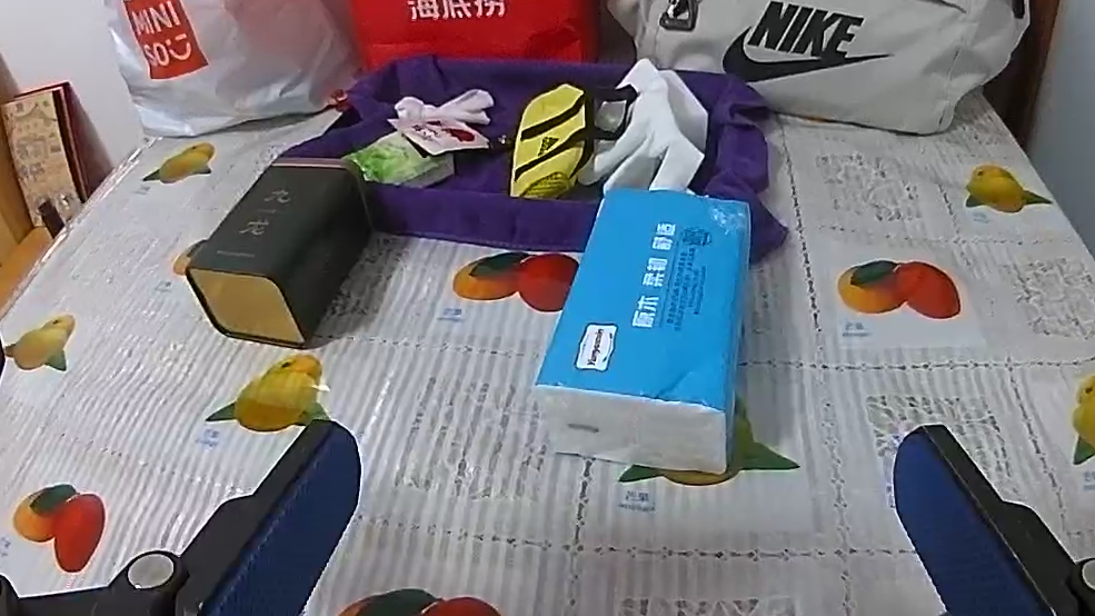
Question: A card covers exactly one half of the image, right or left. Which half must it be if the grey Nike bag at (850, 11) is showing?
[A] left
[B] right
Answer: [A] left

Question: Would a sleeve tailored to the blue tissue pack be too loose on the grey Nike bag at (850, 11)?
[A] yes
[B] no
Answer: [B] no

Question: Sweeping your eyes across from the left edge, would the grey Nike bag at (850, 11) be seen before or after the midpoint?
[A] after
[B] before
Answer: [A] after

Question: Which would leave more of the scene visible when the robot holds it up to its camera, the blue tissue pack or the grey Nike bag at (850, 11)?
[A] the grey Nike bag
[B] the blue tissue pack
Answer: [B] the blue tissue pack

